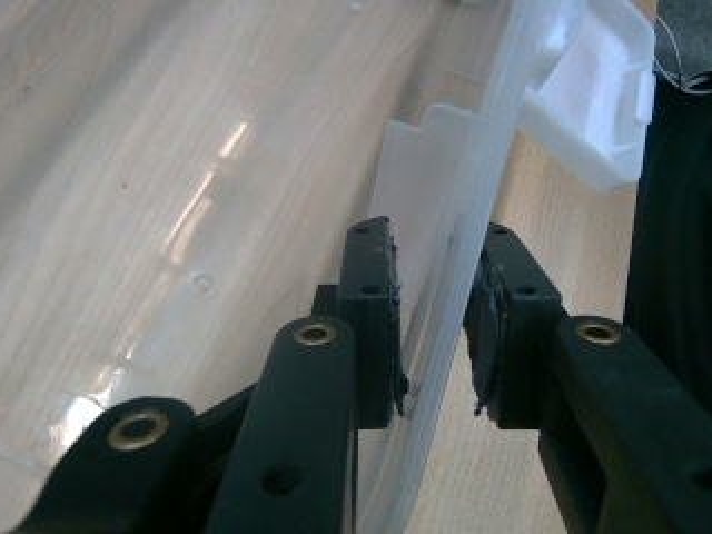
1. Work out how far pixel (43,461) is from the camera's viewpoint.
Depth: 6.0 in.
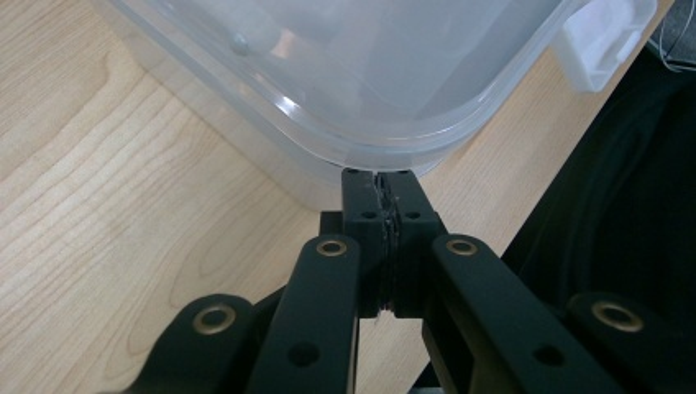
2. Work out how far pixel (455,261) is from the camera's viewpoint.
Depth: 2.8 in.
